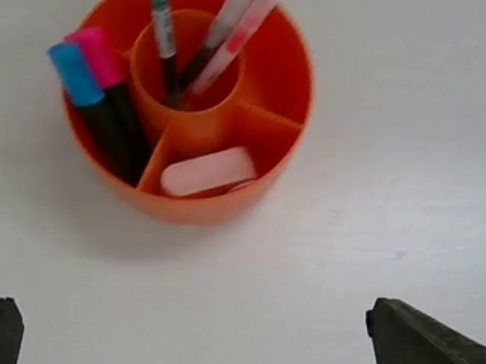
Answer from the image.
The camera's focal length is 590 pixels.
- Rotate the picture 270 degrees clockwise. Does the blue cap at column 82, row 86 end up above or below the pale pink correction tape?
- Below.
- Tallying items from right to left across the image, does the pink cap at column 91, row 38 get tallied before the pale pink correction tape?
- No.
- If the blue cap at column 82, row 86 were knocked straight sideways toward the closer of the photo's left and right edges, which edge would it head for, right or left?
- Left.
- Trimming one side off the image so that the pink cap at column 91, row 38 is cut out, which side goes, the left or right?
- Left.
